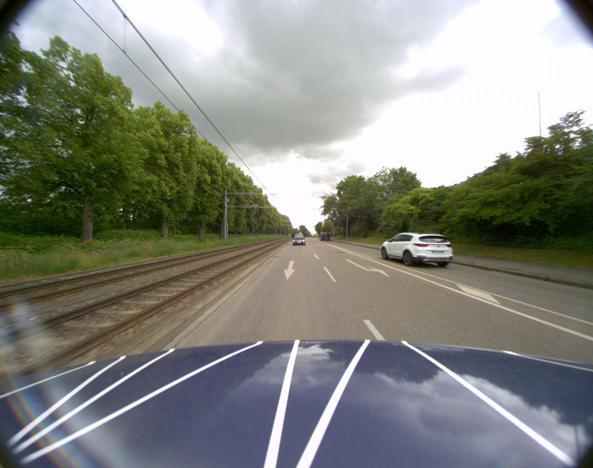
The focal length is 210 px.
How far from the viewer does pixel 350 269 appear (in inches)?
367

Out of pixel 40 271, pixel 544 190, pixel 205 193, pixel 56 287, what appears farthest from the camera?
pixel 205 193

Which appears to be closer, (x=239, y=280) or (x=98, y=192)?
(x=239, y=280)

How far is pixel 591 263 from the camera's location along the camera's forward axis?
823 cm

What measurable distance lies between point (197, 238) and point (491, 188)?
93.9 ft

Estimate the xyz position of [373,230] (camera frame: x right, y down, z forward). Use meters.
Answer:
(14.09, -0.99, 38.74)

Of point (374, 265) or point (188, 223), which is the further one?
point (188, 223)

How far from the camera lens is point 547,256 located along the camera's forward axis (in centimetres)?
986

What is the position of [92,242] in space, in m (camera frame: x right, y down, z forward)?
(-12.35, 0.39, 12.57)

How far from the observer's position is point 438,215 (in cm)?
1900

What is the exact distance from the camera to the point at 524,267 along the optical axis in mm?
9070

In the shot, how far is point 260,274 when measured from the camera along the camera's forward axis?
8.98 meters

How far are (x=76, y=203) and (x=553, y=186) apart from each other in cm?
2630

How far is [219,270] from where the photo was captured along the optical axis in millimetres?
10962

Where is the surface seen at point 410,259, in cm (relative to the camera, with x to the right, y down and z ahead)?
(531, 111, 981)

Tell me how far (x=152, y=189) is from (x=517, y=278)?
2287cm

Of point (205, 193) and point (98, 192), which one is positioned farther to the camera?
point (205, 193)

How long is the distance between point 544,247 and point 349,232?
4661 centimetres

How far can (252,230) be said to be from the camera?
60408 mm

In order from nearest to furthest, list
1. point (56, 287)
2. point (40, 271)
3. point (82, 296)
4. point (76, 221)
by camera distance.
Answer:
point (82, 296) → point (56, 287) → point (40, 271) → point (76, 221)

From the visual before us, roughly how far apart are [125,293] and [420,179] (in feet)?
169

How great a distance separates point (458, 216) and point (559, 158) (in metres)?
4.97

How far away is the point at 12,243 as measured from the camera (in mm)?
9608
